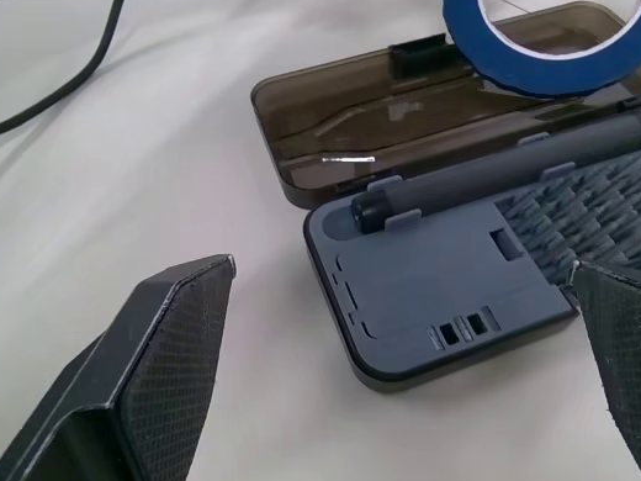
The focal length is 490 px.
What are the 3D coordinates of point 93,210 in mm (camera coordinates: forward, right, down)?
(233, -108, -14)

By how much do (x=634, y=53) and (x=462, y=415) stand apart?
7.24 inches

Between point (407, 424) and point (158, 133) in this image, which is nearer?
point (407, 424)

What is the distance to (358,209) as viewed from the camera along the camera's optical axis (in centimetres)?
19.4

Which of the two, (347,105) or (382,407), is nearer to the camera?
(382,407)

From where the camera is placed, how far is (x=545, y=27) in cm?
28.8

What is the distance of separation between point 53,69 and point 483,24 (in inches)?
9.96

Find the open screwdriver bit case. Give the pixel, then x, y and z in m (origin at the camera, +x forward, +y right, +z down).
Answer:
(435,289), at (0.179, 0.043, 0.018)

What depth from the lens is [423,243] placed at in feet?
0.627

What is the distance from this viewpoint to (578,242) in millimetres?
186

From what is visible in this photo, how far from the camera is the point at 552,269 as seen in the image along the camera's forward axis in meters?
0.181

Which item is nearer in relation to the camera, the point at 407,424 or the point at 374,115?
the point at 407,424

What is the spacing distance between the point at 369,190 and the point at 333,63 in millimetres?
110

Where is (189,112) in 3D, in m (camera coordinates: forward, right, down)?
(0.273, -0.073, -0.071)

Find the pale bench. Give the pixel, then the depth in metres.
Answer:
(128, 178), 0.245 metres

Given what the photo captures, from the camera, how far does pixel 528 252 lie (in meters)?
0.186

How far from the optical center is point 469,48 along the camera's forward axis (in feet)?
0.760

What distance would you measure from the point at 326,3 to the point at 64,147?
19.6 cm

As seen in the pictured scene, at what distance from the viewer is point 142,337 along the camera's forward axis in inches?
2.63
